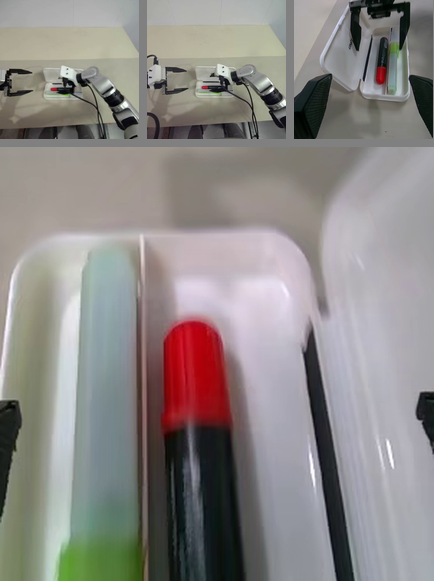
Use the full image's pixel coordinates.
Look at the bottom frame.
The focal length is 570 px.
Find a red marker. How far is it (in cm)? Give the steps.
Position in the image: (196, 495)
Edge pixels: (167, 518), (237, 514)
Size in pixels = √((237 − 167)² + (518 − 514)²) = 70 px
Actual size ≈ 1.9 cm
Distance = focal length × actual size / size in pixels = 570 × 1.9 / 70 = 15.5 cm
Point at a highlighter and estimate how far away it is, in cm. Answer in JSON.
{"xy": [105, 524], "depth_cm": 14.8}
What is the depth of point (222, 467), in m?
0.155
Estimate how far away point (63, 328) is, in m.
0.193
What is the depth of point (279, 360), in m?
0.186
